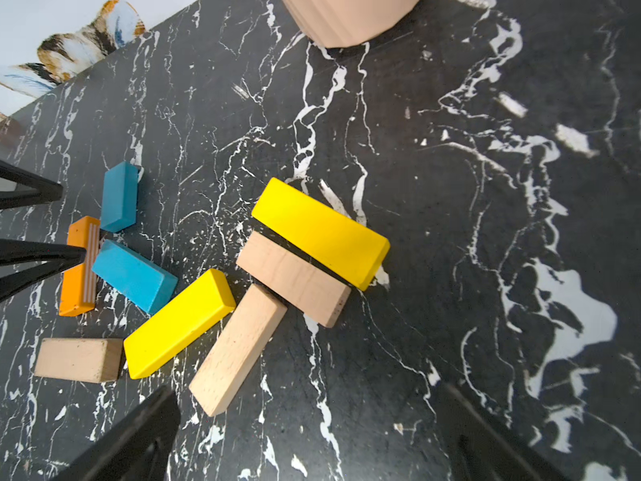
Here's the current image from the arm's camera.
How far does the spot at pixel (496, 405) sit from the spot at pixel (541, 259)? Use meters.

0.069

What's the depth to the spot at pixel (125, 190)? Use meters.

0.248

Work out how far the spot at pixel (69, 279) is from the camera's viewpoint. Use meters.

0.244

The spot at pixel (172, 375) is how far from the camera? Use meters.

0.194

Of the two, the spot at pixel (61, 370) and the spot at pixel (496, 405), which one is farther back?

spot at pixel (61, 370)

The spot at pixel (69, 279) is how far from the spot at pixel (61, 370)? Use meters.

0.076

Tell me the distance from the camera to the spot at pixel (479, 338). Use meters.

0.136

